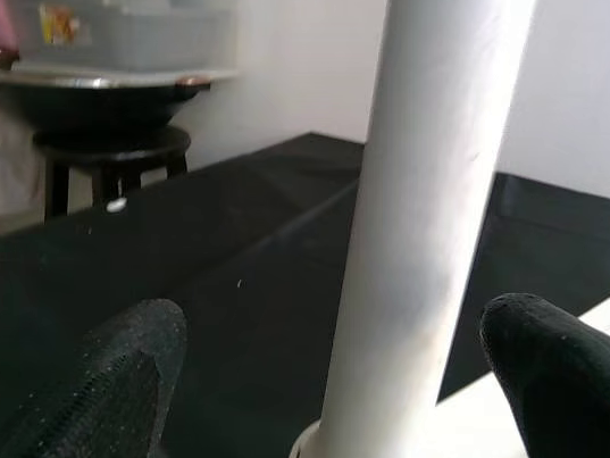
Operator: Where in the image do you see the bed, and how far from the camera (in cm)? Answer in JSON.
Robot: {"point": null, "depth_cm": null}
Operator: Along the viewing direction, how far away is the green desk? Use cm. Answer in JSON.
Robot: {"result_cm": null}
